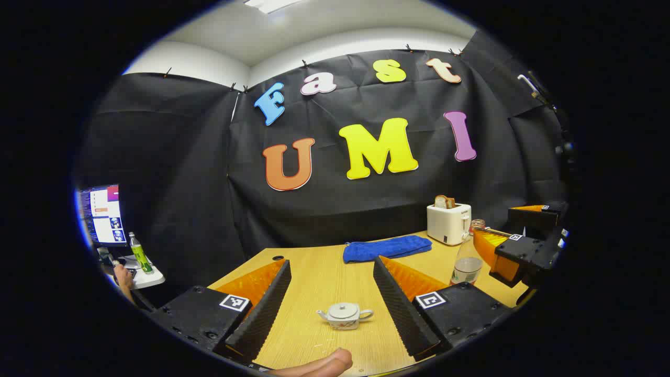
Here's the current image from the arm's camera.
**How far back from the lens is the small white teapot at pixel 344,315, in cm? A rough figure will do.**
21 centimetres.

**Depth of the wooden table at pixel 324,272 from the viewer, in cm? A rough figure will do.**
49 centimetres.

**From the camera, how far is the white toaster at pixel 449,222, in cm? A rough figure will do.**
48 centimetres.

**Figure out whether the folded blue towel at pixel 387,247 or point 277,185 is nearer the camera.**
The folded blue towel at pixel 387,247.

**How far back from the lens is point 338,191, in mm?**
780 millimetres.

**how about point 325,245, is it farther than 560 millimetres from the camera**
Yes.

